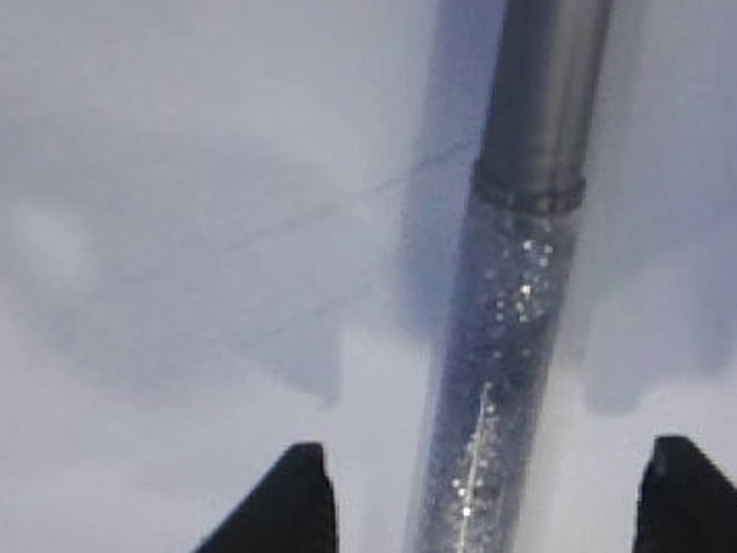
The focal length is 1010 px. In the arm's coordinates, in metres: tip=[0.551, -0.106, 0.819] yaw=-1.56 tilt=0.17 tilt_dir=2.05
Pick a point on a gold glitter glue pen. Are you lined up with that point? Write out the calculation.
Gold glitter glue pen: pixel (520, 222)
Where the gripper would land: (496, 394)
Offset right in the image ≈ 0.003 m
Offset up in the image ≈ 0.025 m
Image right, in the arm's axes = (cos(yaw), sin(yaw)) = (cos(-1.56), sin(-1.56)) = (0.011, -1.000)
Image up, in the arm's axes = (-sin(yaw), cos(yaw)) = (1.000, 0.011)
Move = offset right * image right + offset up * image up = 0.003 * (0.011, -1.000) + 0.025 * (1.000, 0.011) = (0.025, -0.003) m
New position = tip + move = (0.551, -0.106) + (0.025, -0.003) = (0.576, -0.109) m
Length of the move = sqrt(0.025^2 + (-0.003)^2) = 0.025 m
Lined up (within 0.02 m)? 0.025 >= 0.02, so no
